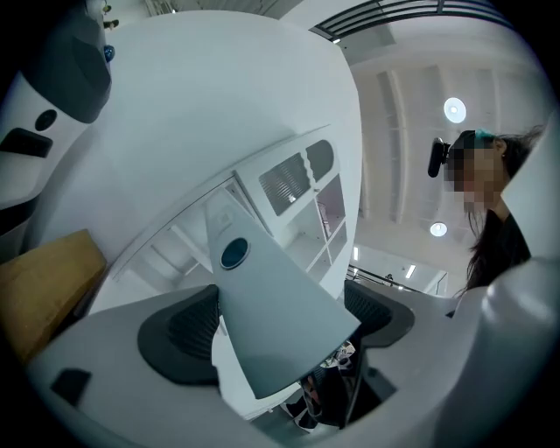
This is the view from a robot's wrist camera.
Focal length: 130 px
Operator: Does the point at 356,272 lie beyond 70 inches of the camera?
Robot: yes
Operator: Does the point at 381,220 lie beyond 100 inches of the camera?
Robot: yes
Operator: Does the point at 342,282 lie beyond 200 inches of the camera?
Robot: no
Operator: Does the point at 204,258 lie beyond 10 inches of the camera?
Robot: yes
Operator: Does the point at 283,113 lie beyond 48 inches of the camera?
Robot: no
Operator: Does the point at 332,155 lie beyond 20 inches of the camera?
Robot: yes
